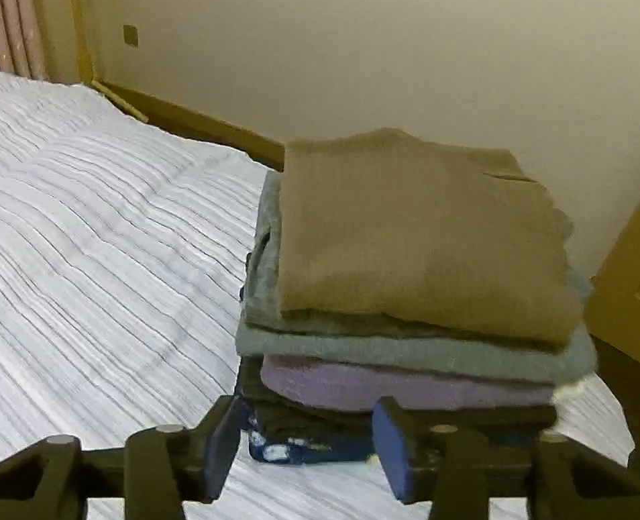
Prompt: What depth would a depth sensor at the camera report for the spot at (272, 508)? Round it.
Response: 43 centimeters

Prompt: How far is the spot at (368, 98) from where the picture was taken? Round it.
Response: 157 centimeters

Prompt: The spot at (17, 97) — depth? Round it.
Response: 92 centimeters

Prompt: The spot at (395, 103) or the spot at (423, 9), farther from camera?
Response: the spot at (395, 103)

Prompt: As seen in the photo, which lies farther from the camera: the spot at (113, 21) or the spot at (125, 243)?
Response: the spot at (113, 21)

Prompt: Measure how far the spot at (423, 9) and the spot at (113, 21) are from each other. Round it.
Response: 135 centimeters

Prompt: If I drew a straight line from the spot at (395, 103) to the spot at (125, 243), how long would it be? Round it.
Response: 112 centimeters

